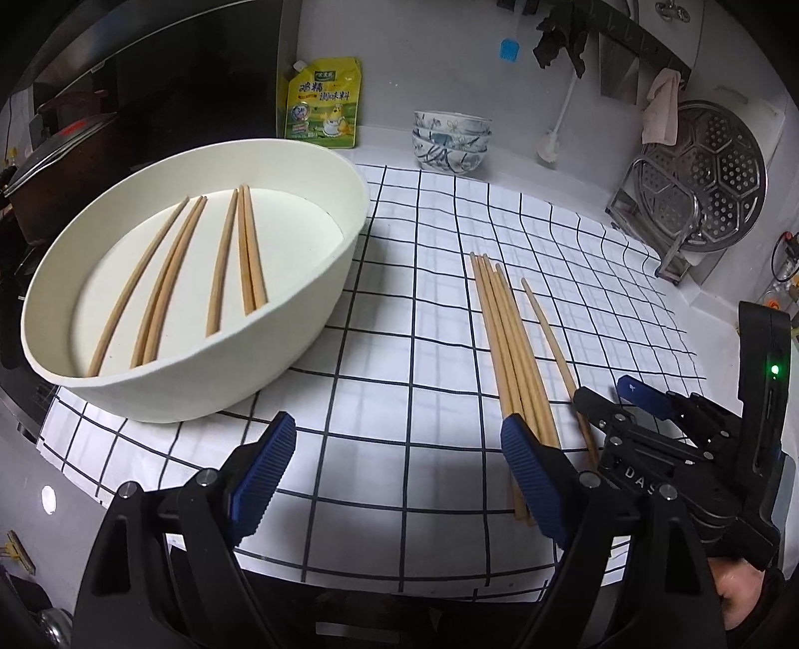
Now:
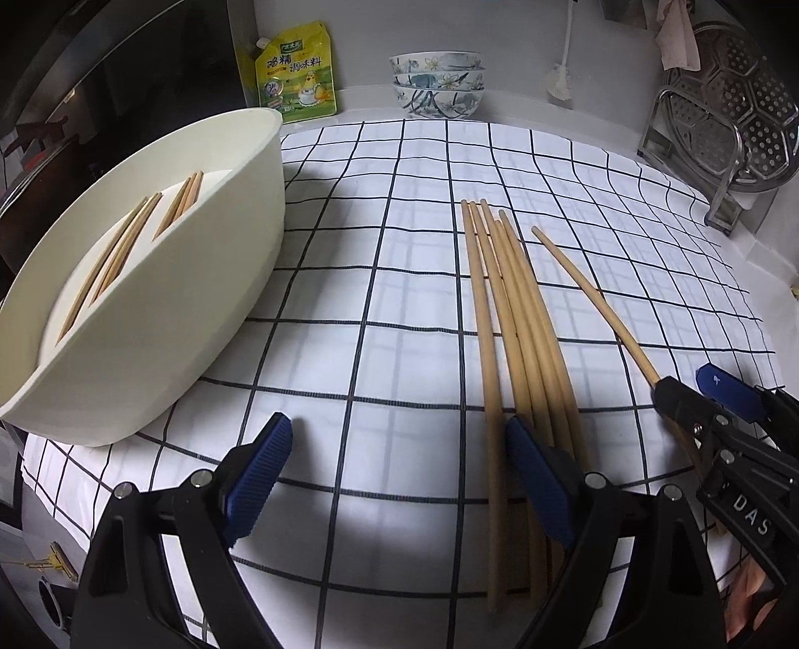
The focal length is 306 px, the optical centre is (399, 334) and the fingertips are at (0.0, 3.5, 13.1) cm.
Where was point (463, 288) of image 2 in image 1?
[474, 320]
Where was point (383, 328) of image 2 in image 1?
[425, 341]
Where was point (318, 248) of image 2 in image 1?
[368, 277]
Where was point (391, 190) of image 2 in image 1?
[416, 236]
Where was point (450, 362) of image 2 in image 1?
[470, 367]
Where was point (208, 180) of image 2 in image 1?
[258, 198]
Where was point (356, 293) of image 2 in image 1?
[404, 316]
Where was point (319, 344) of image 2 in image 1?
[382, 348]
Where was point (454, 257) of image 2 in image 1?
[466, 297]
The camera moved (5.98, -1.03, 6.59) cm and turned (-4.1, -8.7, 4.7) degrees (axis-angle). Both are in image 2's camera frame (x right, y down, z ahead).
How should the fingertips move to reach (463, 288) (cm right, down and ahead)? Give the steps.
Match in image 1: (474, 320)
Lens distortion: small
With the camera's turn undone = (474, 320) rotated by (4.1, 8.7, -4.7) degrees = (524, 288)
Parallax in x = 524 − 463 = 61 px
Pixels from centre = 524 − 399 = 125 px
Depth = (focal length × move right − pixels from centre × move ahead) / parallax = (306 × 5.98 − 125 × 6.59) / 61 = (1829.88 − 823.75) / 61 = 1006.13 / 61 = 16.5 cm
Right of the camera = (x − centre x) × depth / focal length = (463 − 399) × 16.5 / 306 = 3.5 cm
Down from the camera = (y − centre y) × depth / focal length = (288 − 334) × 16.5 / 306 = -2.5 cm
From the fingertips = (right, down, depth) − fingertips = (3.5, -2.5, 16.5) − (0.0, 3.5, 13.1) = (3.5, -6.0, 3.4) cm
Is that point where the fingertips would close? no
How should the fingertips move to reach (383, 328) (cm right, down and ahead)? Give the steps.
Match in image 1: (425, 341)
Lens distortion: small
With the camera's turn undone = (425, 341) rotated by (4.1, 8.7, -4.7) degrees = (472, 315)
Parallax in x = 472 − 383 = 89 px
Pixels from centre = 472 − 399 = 73 px
Depth = (focal length × move right − pixels from centre × move ahead) / parallax = (306 × 5.98 − 73 × 6.59) / 89 = (1829.88 − 481.07) / 89 = 1348.81 / 89 = 15.2 cm
Right of the camera = (x − centre x) × depth / focal length = (383 − 399) × 15.2 / 306 = -0.8 cm
Down from the camera = (y − centre y) × depth / focal length = (328 − 334) × 15.2 / 306 = -0.3 cm
From the fingertips = (right, down, depth) − fingertips = (-0.8, -0.3, 15.2) − (0.0, 3.5, 13.1) = (-0.8, -3.8, 2.1) cm
Is that point where the fingertips would close? no
